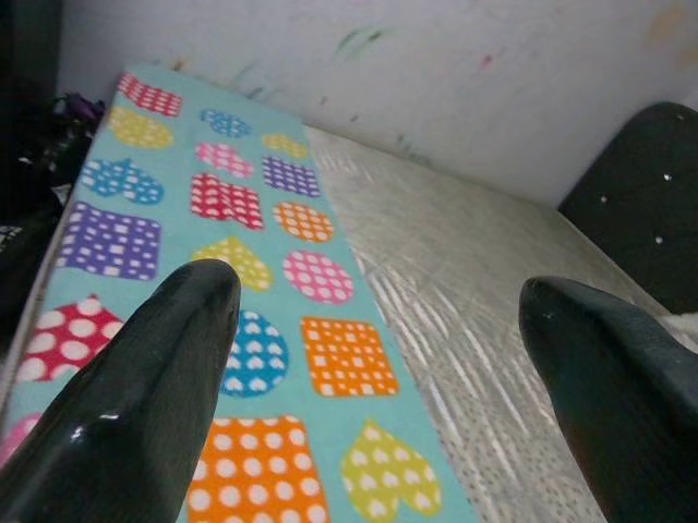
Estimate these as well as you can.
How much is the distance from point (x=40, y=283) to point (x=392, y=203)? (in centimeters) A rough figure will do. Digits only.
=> 79
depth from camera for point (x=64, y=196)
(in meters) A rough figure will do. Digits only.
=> 0.78
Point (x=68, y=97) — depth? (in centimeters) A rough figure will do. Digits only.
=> 106
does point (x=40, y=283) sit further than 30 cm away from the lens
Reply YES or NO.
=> YES
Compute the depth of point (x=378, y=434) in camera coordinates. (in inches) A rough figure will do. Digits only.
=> 22
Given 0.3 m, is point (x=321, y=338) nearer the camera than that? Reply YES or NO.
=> NO
